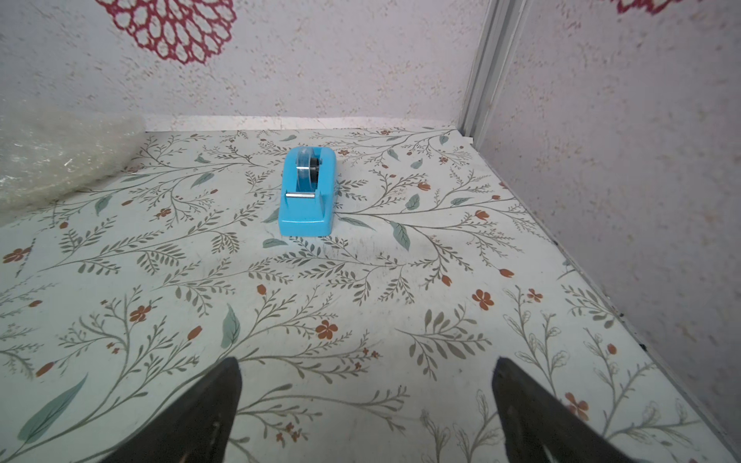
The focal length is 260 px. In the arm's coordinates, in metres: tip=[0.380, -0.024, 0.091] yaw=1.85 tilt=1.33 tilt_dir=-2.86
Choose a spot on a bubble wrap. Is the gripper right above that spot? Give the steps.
Bubble wrap: pixel (60, 148)
Where the gripper would land: (365, 437)
Gap right in the image ~ -0.316 m
Gap up in the image ~ 0.205 m
Image right, in the arm's axes = (cos(yaw), sin(yaw)) = (cos(1.85), sin(1.85)) = (-0.276, 0.961)
Image up, in the arm's axes = (-sin(yaw), cos(yaw)) = (-0.961, -0.276)
Move = gap right * image right + gap up * image up = -0.316 * (-0.276, 0.961) + 0.205 * (-0.961, -0.276) = (-0.110, -0.360) m
New position = tip + move = (0.380, -0.024) + (-0.110, -0.360) = (0.270, -0.384) m
Length of the move = sqrt((-0.110)**2 + (-0.360)**2) = 0.376 m
Lined up (within 0.02 m)? 0.376 >= 0.02, so no
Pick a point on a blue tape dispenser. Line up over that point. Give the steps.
Blue tape dispenser: pixel (305, 164)
Where the gripper would land: (365, 437)
Gap right in the image ~ -0.065 m
Gap up in the image ~ 0.194 m
Image right, in the arm's axes = (cos(yaw), sin(yaw)) = (cos(1.85), sin(1.85)) = (-0.276, 0.961)
Image up, in the arm's axes = (-sin(yaw), cos(yaw)) = (-0.961, -0.276)
Move = gap right * image right + gap up * image up = -0.065 * (-0.276, 0.961) + 0.194 * (-0.961, -0.276) = (-0.168, -0.116) m
New position = tip + move = (0.380, -0.024) + (-0.168, -0.116) = (0.212, -0.140) m
Length of the move = sqrt((-0.168)**2 + (-0.116)**2) = 0.204 m
Lined up before the move (within 0.02 m)? 0.204 >= 0.02, so no
